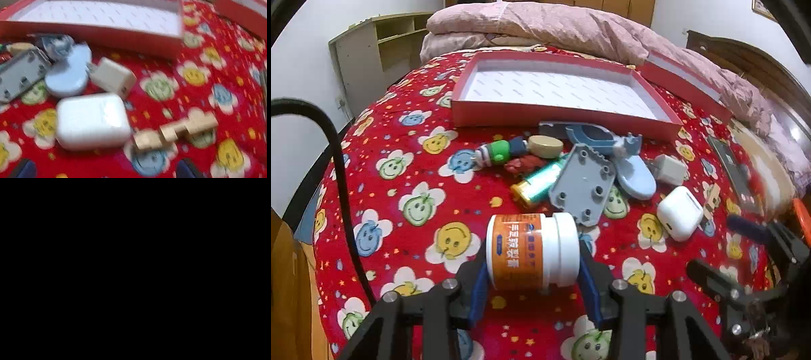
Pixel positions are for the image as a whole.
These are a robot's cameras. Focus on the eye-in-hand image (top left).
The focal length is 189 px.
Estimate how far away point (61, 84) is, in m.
0.17
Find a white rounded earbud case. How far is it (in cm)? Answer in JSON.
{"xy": [92, 120], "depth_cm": 13.4}
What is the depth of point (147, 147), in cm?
13.3
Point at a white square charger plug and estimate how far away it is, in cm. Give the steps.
Position in the image: (113, 78)
Endpoints: (103, 89), (116, 62)
Apparent span = sqrt((116 - 103)**2 + (89 - 62)**2) = 30 px
Physical span ~ 2.6 cm
Depth = focal length * physical span / apparent span = 189 * 2.6 / 30 = 16.4 cm
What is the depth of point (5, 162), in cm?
13.1
